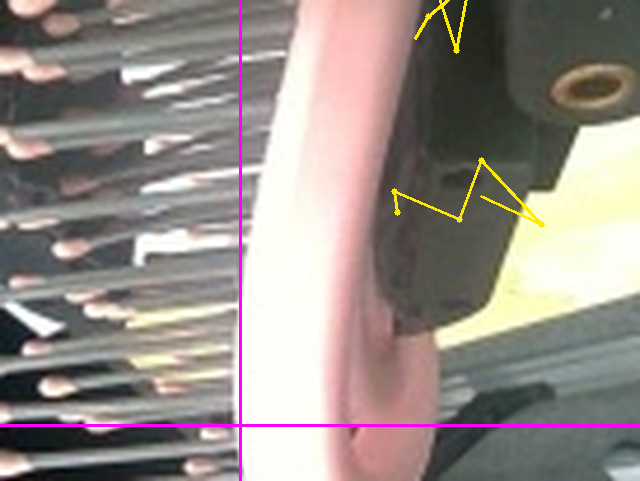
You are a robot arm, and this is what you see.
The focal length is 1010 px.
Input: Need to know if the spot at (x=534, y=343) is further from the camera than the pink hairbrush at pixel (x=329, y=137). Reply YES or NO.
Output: YES
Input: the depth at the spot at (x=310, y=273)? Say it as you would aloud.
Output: Seven centimetres
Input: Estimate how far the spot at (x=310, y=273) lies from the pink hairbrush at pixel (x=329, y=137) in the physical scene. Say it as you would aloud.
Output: One centimetre
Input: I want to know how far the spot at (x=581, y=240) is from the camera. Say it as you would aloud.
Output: Thirty-seven centimetres
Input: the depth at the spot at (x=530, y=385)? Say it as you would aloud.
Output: One hundred forty-two centimetres
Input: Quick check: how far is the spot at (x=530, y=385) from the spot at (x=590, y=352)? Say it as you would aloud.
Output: Twelve centimetres
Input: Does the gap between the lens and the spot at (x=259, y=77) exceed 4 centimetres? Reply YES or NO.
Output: YES
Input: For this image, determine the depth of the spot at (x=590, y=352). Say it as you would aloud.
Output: One hundred thirty-three centimetres
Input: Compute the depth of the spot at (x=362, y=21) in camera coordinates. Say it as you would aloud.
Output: Seven centimetres
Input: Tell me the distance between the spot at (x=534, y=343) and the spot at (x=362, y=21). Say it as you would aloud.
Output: One hundred thirty-three centimetres
